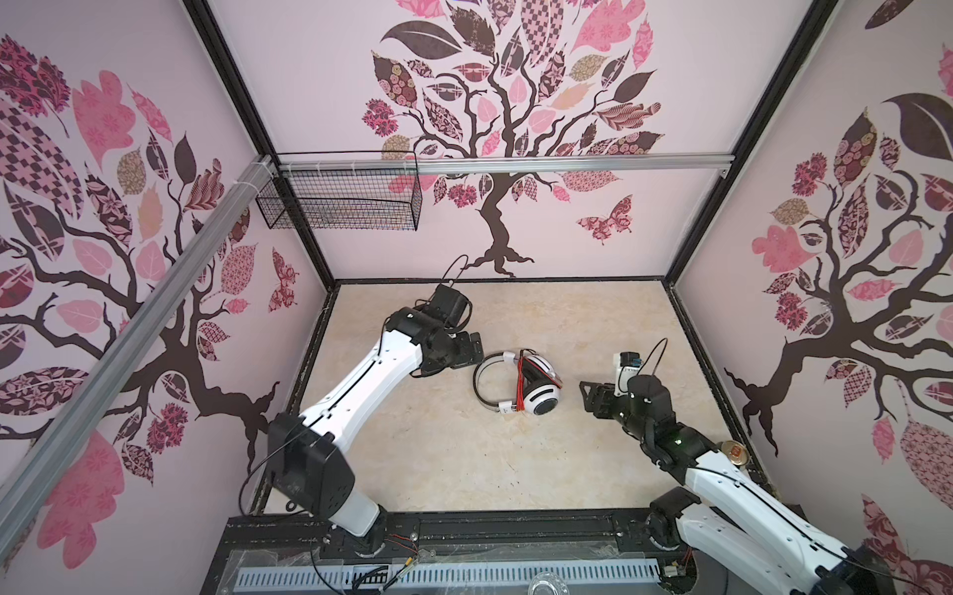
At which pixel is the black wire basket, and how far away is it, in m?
(326, 202), 1.227 m
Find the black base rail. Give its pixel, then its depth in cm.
(501, 536), 77.1 cm
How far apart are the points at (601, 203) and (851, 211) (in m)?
0.54
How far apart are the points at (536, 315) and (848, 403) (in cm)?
71.7
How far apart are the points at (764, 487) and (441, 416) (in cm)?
80.2
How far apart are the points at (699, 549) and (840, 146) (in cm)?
79.0
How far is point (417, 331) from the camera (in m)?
0.55
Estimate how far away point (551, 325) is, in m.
1.12
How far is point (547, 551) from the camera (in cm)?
74.5
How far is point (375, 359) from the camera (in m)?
0.51
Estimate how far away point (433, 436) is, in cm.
90.4
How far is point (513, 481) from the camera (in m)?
0.83
